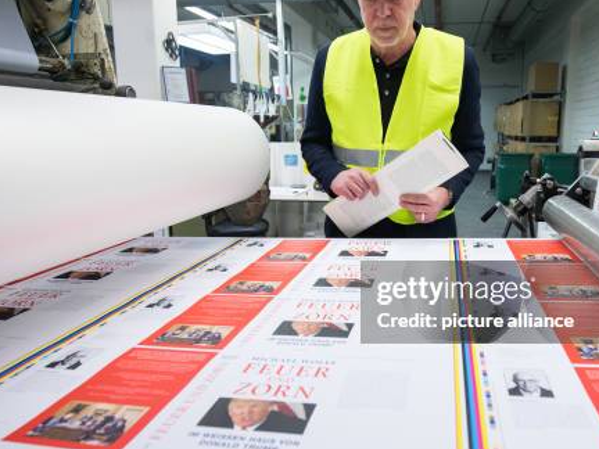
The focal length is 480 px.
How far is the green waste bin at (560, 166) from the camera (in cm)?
464.5
